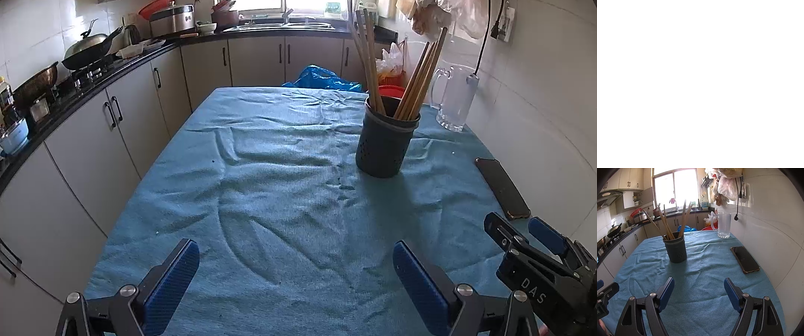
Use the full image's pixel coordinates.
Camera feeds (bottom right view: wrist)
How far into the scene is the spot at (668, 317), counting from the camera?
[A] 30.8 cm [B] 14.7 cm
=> B
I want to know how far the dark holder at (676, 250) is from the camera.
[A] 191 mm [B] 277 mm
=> B
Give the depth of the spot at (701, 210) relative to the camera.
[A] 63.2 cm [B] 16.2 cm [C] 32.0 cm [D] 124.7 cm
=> D
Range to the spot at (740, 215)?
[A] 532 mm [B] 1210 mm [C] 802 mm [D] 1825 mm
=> A
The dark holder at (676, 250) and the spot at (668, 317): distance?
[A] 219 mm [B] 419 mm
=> A
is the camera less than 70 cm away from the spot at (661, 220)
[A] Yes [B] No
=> B
